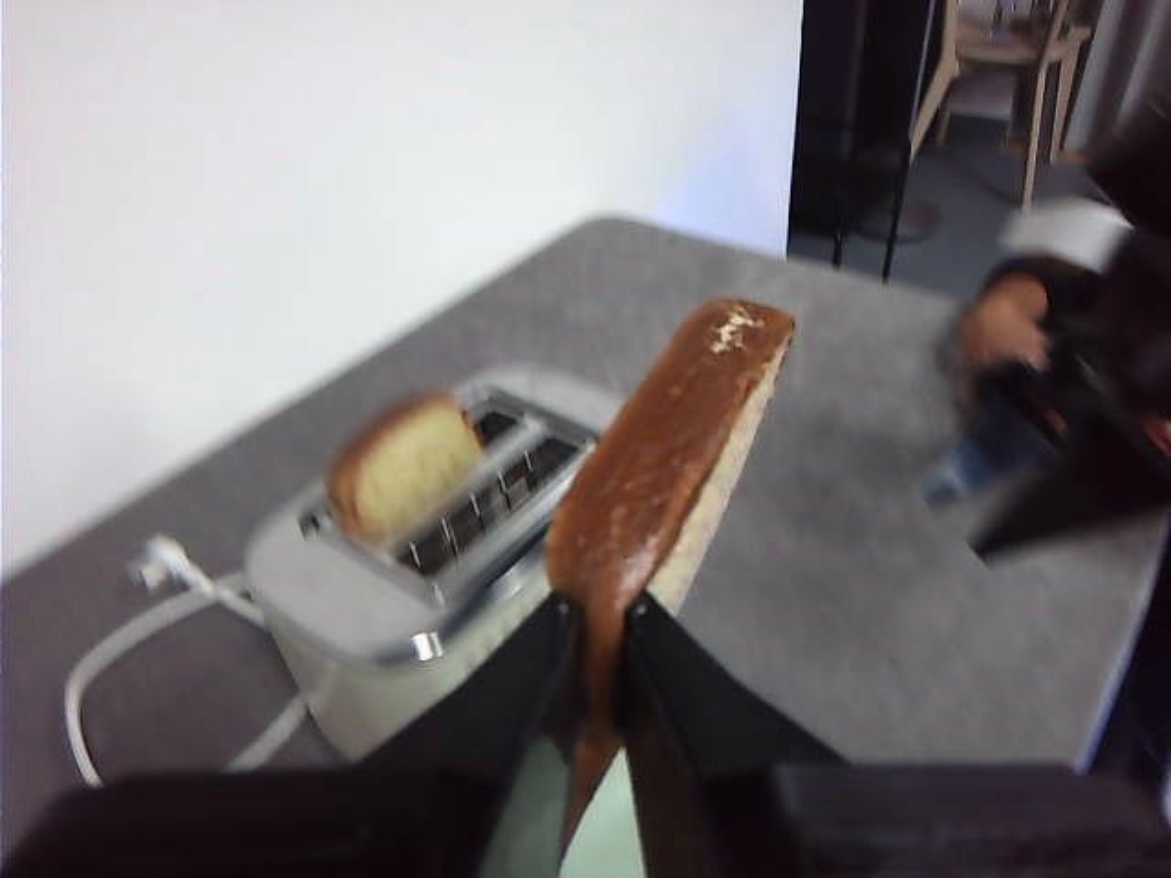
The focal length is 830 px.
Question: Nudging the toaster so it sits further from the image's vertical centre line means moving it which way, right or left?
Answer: left

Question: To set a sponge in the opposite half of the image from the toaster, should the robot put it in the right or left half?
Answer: right

